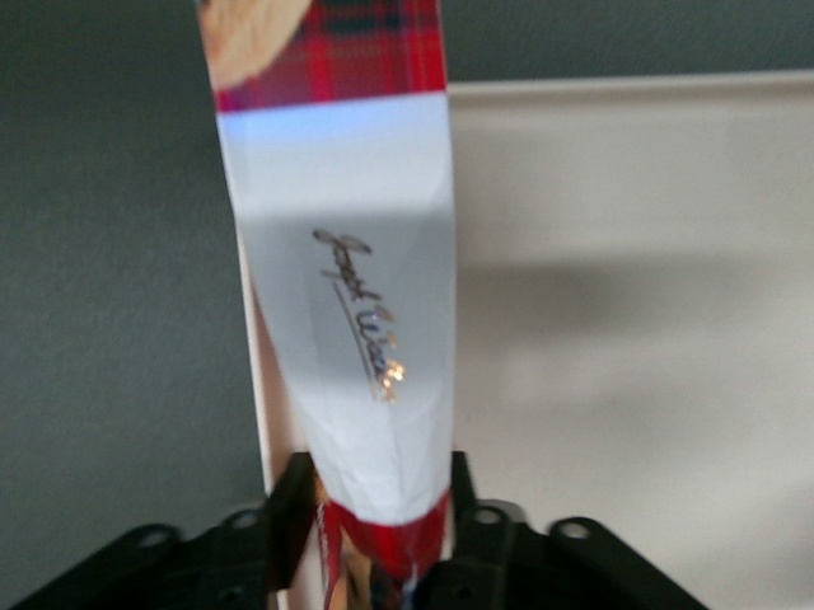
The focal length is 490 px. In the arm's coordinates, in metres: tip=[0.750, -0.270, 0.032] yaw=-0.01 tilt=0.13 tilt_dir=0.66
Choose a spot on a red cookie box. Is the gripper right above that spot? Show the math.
Red cookie box: pixel (342, 253)
Spot straight below the gripper: (373, 469)
Gap right in the picture ≈ -0.006 m
Gap up in the picture ≈ 0.069 m
Picture right, in the arm's axes = (cos(yaw), sin(yaw)) = (cos(-0.01), sin(-0.01)) = (1.000, -0.010)
Picture up, in the arm's axes = (-sin(yaw), cos(yaw)) = (0.010, 1.000)
Move = gap right · picture right + gap up · picture up = -0.006 · (1.000, -0.010) + 0.069 · (0.010, 1.000) = (-0.005, 0.069) m
Target = tip + move = (0.750, -0.270) + (-0.005, 0.069) = (0.745, -0.201) m
Length of the move = √((-0.005)² + 0.069²) = 0.069 m
Lined up (within 0.02 m)? 0.069 ≥ 0.02, so no
